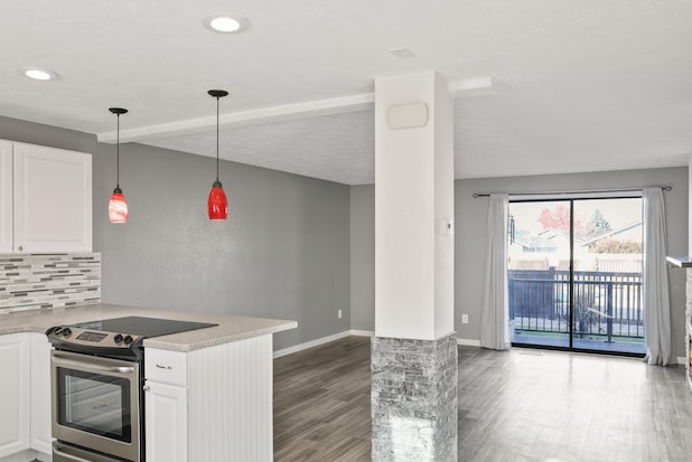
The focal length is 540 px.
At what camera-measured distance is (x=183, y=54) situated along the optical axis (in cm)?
265

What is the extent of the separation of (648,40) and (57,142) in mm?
4105

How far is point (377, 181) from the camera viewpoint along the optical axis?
3.12m

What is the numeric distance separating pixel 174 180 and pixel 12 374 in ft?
8.08

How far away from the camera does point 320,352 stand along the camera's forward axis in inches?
282

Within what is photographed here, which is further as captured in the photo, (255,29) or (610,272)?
(610,272)

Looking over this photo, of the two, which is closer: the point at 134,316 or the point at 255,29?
the point at 255,29

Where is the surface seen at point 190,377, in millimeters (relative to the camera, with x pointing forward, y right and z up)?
(2703, -783, -740)

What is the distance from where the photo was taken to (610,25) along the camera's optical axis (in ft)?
7.45

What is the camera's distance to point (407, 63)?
279 centimetres

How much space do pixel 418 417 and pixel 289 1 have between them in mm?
2199

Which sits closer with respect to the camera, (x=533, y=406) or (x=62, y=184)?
(x=62, y=184)

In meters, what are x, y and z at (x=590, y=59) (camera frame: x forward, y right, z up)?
(2.71, 1.23, 0.86)

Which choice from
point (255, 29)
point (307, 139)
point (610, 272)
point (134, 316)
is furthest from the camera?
point (610, 272)

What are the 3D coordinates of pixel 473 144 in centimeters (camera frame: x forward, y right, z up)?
(511, 120, 82)

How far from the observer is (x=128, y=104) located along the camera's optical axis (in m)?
3.62

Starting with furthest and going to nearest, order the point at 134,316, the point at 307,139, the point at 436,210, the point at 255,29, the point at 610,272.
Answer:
the point at 610,272 → the point at 307,139 → the point at 134,316 → the point at 436,210 → the point at 255,29

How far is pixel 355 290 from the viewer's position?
858cm

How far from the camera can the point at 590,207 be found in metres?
7.33

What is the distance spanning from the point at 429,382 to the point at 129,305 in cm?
293

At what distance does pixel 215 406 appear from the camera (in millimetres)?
2852

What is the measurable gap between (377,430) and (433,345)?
614 millimetres

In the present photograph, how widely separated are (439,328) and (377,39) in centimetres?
159
